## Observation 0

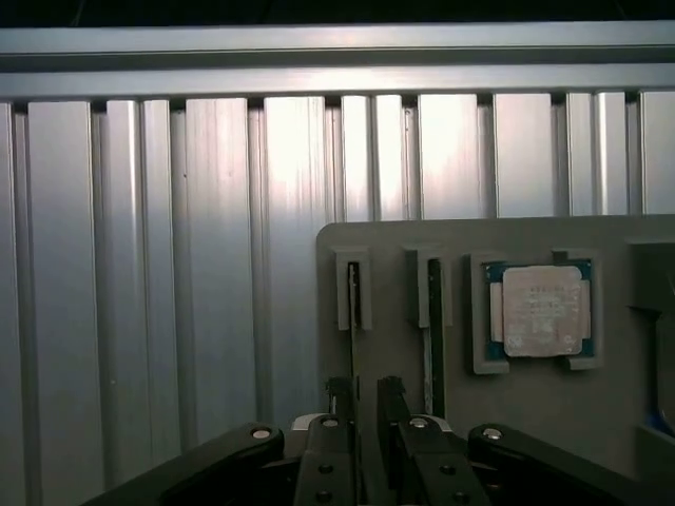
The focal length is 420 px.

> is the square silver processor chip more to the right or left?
right
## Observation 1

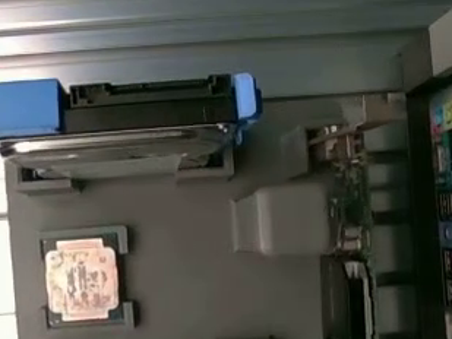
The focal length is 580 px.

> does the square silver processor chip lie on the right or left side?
left
